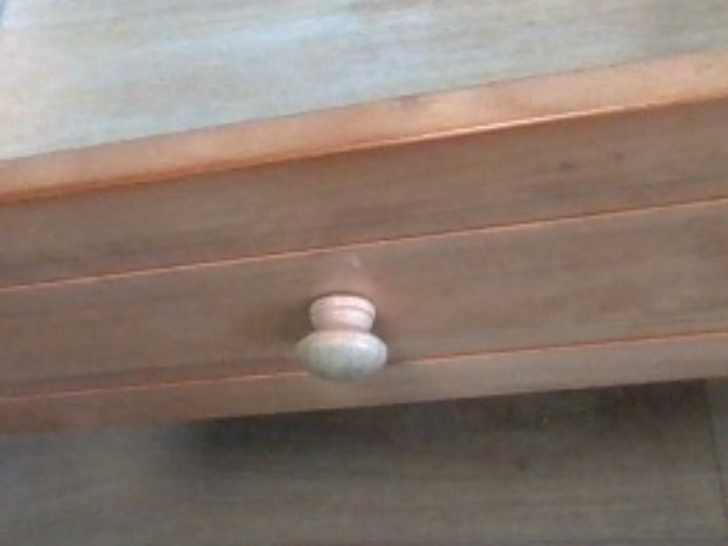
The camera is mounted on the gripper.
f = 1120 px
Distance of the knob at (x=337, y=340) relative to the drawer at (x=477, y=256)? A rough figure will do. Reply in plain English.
Somewhere around 4 centimeters.
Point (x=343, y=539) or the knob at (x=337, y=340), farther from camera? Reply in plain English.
That would be point (x=343, y=539).
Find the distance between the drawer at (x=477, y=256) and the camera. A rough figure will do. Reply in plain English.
29 centimeters, roughly.
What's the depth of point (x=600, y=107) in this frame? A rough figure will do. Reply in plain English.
The depth is 24 centimeters.
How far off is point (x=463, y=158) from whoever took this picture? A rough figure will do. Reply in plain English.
Somewhere near 26 centimeters.
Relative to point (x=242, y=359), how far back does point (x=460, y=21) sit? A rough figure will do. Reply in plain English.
Point (x=460, y=21) is farther by 6 centimeters.
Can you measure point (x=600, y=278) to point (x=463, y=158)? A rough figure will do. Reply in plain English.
About 7 centimeters, straight-line.
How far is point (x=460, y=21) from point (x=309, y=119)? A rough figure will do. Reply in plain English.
Approximately 17 centimeters.
